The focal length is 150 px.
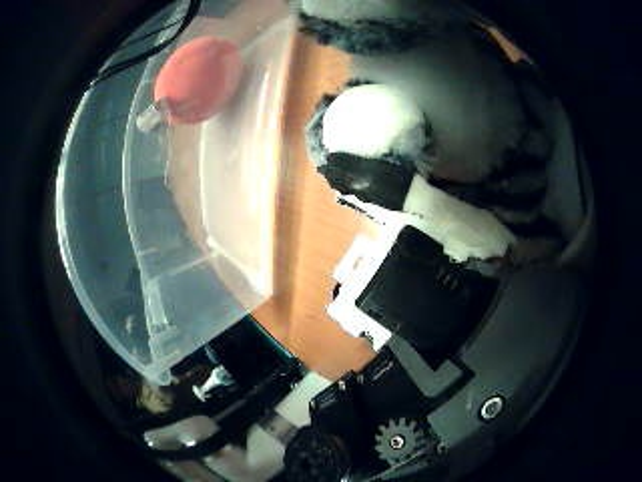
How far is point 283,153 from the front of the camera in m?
0.12

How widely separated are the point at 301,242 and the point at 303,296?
0.208ft

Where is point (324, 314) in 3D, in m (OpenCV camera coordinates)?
(0.007, 0.081, 0.147)

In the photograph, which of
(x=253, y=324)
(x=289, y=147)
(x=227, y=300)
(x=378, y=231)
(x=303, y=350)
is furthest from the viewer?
(x=253, y=324)

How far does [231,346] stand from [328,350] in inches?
19.94

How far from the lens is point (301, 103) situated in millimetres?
101

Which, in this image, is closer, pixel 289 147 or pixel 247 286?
pixel 289 147

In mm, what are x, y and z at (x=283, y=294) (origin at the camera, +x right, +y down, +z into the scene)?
(-43, 72, 180)

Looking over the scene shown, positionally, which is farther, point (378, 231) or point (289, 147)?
point (289, 147)

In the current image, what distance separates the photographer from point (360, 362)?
136 mm

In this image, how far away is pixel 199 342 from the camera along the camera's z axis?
0.364ft

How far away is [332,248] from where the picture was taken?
12.1cm

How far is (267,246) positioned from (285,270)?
0.110 ft

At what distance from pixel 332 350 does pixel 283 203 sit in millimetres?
179

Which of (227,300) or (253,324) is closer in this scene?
(227,300)

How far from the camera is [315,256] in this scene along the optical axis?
13.3 centimetres

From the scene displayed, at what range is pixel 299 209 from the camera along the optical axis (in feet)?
0.43

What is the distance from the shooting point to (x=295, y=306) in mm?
172

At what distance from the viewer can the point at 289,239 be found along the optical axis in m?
0.15

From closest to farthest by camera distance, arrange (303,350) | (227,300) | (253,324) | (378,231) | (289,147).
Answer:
(378,231) → (289,147) → (227,300) → (303,350) → (253,324)

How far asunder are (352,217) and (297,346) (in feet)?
0.71

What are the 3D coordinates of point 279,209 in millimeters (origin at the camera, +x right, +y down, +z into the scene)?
(-37, -27, 145)

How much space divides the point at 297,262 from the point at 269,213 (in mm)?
57
